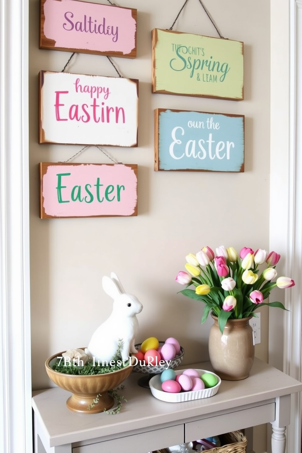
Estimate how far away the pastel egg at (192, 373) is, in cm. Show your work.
Opposite edges: (184, 370), (199, 377)
Actual size ≈ 5.3 cm
Size in pixels = √((199 − 184)² + (377 − 370)²) = 17 px
Focal length ≈ 440 px
Depth = focal length × actual size / size in pixels = 440 × 5.3 / 17 = 137.2 cm
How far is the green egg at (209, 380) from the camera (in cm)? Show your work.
Opposite edges: (205, 373), (212, 387)
Actual size ≈ 4.9 cm
Size in pixels = √((212 − 205)² + (387 − 373)²) = 16 px
Depth = focal length × actual size / size in pixels = 440 × 4.9 / 16 = 134.8 cm
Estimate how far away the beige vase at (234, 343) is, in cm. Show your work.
Opposite edges: (231, 319), (231, 380)
Actual size ≈ 20.1 cm
Size in pixels = 380 − 319 = 61 px
Depth = focal length × actual size / size in pixels = 440 × 20.1 / 61 = 145.0 cm
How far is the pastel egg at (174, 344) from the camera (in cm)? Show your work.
Opposite edges: (166, 339), (179, 351)
Actual size ≈ 5.9 cm
Size in pixels = √((179 − 166)² + (351 − 339)²) = 18 px
Depth = focal length × actual size / size in pixels = 440 × 5.9 / 18 = 144.2 cm
